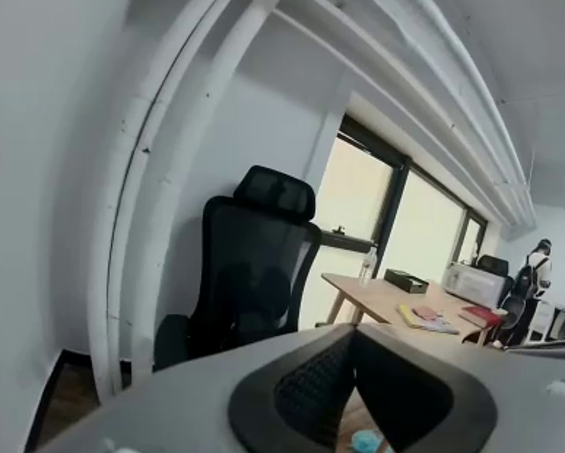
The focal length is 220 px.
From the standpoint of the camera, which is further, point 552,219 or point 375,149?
point 552,219

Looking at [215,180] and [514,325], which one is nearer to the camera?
[215,180]

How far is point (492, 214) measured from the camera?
88.80 inches

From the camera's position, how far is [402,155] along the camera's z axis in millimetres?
1694

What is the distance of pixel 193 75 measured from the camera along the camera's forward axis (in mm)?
706

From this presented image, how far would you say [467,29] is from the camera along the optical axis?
3.740 ft

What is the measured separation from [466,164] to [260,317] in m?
2.32

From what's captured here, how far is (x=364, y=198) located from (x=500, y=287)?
1311 millimetres

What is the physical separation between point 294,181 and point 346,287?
606 millimetres

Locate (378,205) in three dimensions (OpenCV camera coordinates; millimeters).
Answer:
(830, -187, 1785)

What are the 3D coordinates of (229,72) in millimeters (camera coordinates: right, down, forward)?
(-217, -540, 718)

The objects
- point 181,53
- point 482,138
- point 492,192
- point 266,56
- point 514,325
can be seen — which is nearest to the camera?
point 181,53

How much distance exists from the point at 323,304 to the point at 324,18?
1.95m

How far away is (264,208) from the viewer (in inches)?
38.54

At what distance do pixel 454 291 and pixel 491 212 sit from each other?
2013 mm

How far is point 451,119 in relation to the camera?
3.701ft

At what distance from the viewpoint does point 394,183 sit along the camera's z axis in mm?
1738

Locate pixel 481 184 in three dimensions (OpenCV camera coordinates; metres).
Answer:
(2.340, -0.510, 1.908)

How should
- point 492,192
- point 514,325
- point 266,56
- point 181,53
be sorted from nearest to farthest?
point 181,53
point 266,56
point 514,325
point 492,192

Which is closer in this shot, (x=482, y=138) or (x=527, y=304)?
(x=482, y=138)

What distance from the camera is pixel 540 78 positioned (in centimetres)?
97.4

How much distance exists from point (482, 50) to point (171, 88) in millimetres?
2743

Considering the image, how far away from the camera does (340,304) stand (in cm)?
121.6
